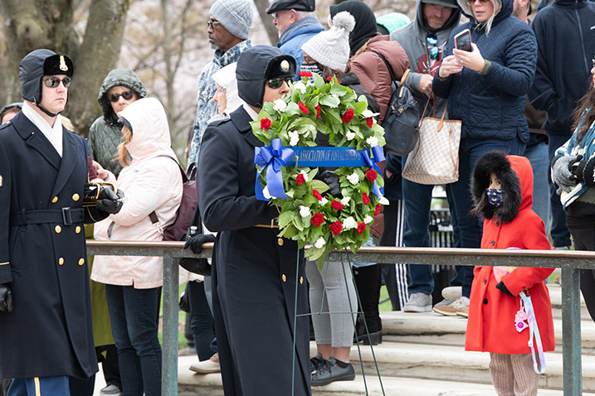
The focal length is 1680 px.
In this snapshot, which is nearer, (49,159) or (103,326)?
(49,159)

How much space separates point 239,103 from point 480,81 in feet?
7.65

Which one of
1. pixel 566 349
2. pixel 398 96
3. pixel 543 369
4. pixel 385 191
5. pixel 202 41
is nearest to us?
pixel 566 349

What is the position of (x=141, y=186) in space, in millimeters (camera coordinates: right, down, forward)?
(-942, -68, 10126)

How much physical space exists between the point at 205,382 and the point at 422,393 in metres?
1.77

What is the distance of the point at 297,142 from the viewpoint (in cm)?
676

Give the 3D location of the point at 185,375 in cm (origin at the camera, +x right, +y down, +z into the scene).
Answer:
(-78, 124, 1168)

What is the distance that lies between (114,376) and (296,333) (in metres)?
5.07

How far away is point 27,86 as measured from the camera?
8.14 m

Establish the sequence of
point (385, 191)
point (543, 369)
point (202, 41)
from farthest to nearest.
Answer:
1. point (202, 41)
2. point (385, 191)
3. point (543, 369)

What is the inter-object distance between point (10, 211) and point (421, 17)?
5.03m

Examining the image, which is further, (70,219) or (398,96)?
(398,96)

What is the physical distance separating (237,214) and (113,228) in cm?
362

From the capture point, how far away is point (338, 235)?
273 inches

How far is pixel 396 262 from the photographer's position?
779 cm

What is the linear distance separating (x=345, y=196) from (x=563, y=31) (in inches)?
237

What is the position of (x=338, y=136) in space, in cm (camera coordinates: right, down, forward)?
(17, -26, 704)

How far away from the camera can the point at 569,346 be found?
732cm

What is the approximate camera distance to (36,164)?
8.08 metres

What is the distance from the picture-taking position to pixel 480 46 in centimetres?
1136

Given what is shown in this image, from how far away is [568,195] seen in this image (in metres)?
9.21

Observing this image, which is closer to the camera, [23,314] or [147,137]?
[23,314]

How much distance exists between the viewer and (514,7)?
13.3 m
